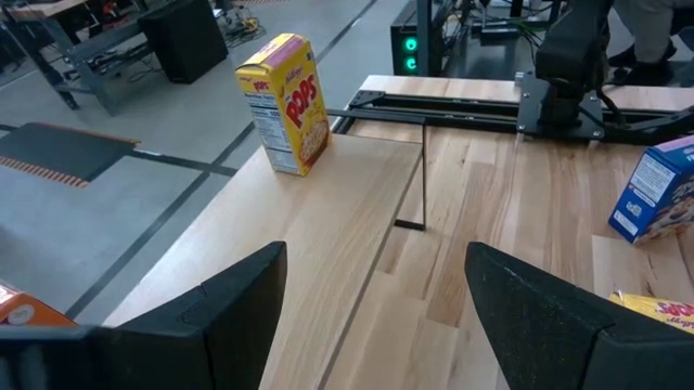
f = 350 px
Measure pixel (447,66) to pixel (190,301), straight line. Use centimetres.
About 249.7 cm.
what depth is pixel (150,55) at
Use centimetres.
About 358.1 cm from the camera.
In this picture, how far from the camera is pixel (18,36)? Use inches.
I'd estimate 108.2 in.
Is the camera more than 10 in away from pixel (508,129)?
Yes.
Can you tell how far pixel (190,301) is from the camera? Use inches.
Somewhere near 2.6 in.
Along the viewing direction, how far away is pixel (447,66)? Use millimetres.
It's about 2302 mm away.
